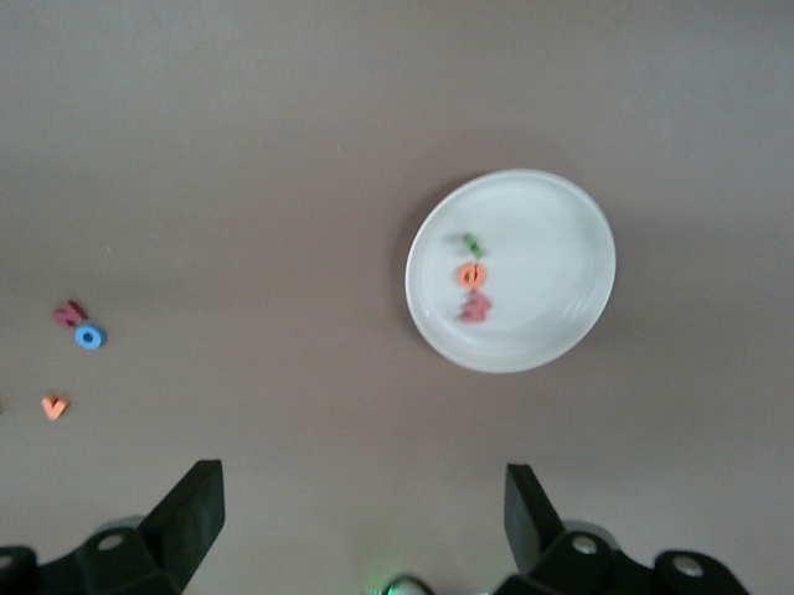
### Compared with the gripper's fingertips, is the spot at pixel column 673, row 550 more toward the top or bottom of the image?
Bottom.

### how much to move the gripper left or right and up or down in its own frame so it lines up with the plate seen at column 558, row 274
Right by 17.0 cm and up by 4.8 cm.

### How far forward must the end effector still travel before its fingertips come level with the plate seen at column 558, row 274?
31.3 cm.

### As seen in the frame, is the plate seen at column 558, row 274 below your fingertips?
No.

